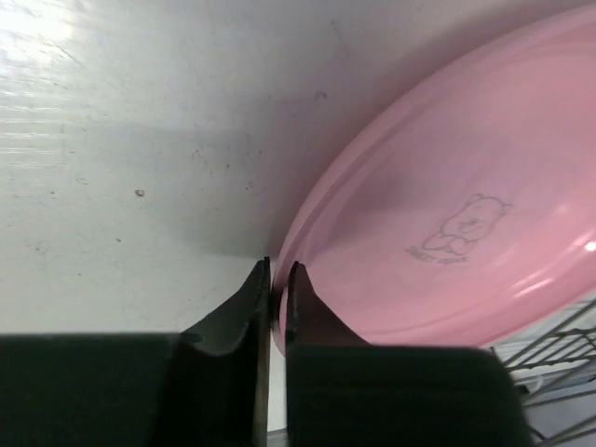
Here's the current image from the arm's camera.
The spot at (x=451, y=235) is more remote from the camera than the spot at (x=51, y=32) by 91 millimetres.
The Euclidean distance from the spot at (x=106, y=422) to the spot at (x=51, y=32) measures 87 millimetres.
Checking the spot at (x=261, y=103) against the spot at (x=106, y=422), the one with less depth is the spot at (x=106, y=422).
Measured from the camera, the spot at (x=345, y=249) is 157 millimetres away.
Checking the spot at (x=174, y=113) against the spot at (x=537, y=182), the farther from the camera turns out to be the spot at (x=537, y=182).
